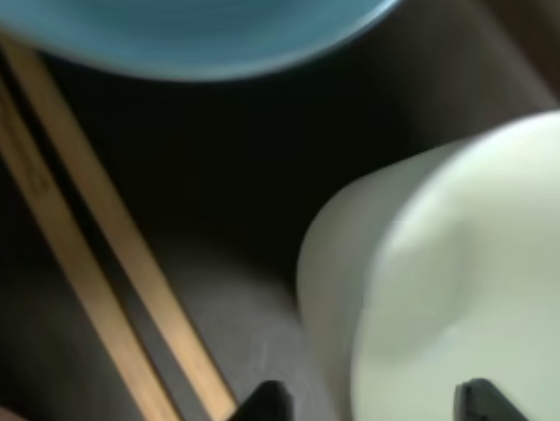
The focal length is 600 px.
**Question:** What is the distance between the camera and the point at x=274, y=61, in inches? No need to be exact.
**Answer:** 4

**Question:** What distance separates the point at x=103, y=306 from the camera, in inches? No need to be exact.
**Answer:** 6

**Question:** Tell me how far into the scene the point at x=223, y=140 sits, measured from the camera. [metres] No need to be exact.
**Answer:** 0.16

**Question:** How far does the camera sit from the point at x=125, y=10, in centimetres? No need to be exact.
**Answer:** 14

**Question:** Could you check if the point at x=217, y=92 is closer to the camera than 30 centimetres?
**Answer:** Yes

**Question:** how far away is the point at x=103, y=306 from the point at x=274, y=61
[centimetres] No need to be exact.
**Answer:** 8

